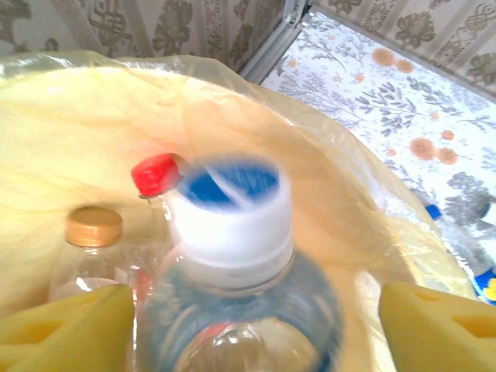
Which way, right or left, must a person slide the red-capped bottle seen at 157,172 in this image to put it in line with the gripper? Right
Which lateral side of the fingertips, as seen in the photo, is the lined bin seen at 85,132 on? Left
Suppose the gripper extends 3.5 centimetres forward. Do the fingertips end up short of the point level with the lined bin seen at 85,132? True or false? True
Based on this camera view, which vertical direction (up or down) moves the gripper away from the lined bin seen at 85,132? Down
